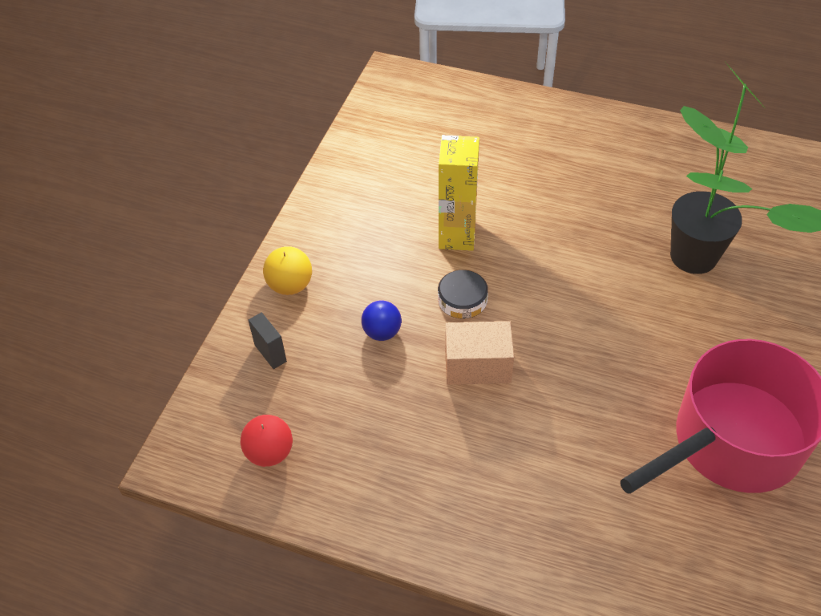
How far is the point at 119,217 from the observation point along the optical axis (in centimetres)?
297.3

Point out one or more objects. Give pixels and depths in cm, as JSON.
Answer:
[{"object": "pot", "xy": [747, 414], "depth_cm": 149.0}, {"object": "ball", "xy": [381, 320], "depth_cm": 154.7}]

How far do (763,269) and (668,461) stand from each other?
534 mm

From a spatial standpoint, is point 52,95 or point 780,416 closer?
point 780,416

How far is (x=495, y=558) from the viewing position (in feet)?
4.462

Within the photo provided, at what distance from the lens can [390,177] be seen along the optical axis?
183.1cm

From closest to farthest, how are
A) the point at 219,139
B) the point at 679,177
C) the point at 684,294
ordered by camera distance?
the point at 684,294
the point at 679,177
the point at 219,139

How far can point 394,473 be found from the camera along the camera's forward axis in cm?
144.6

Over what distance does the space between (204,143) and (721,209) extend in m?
2.020

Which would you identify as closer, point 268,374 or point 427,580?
point 427,580

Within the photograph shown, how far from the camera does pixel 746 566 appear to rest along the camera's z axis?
1345 millimetres

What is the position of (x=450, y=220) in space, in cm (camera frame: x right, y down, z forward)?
(7.0, -15.0, 165.6)

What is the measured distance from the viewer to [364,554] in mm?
1368

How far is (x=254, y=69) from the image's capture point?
3400 millimetres

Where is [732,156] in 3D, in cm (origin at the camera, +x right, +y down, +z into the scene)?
(61.9, -29.1, 184.5)

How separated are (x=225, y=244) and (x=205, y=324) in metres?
0.302

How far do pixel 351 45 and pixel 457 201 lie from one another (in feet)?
6.658

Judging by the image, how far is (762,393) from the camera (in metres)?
1.513
